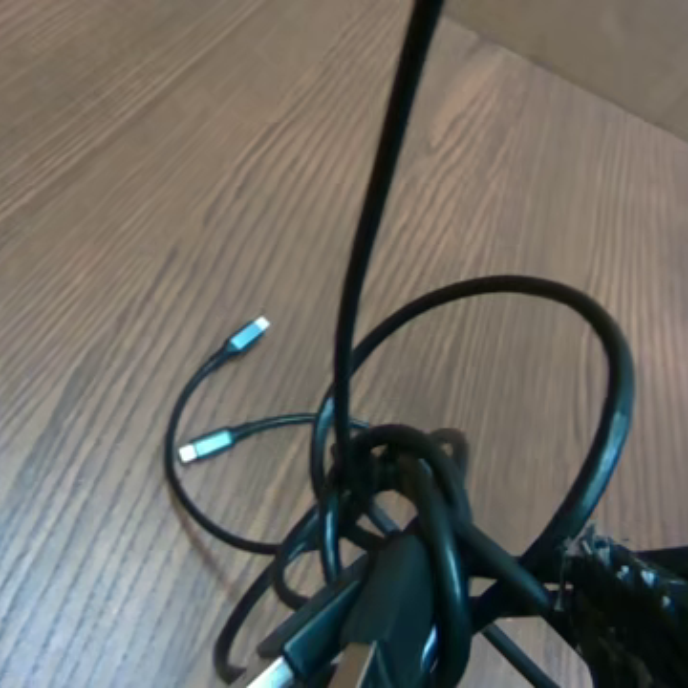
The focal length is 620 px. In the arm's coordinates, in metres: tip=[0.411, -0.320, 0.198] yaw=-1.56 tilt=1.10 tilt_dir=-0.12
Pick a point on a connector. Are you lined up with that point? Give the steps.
Connector: pixel (245, 337)
Going straight down, the gripper lands: below the picture
Error right in the picture ≈ 0.031 m
Error up in the picture ≈ 0.192 m
Picture right, in the arm's axes = (cos(yaw), sin(yaw)) = (cos(-1.56), sin(-1.56)) = (0.011, -1.000)
Picture up, in the arm's axes = (-sin(yaw), cos(yaw)) = (1.000, 0.011)
Move = error right × picture right + error up × picture up = 0.031 × (0.011, -1.000) + 0.192 × (1.000, 0.011) = (0.192, -0.029) m
Target = tip + move = (0.411, -0.320) + (0.192, -0.029) = (0.603, -0.349) m
Length of the move = √(0.192² + (-0.029)²) = 0.194 m
Lined up (within 0.02 m)? 0.194 ≥ 0.02, so no
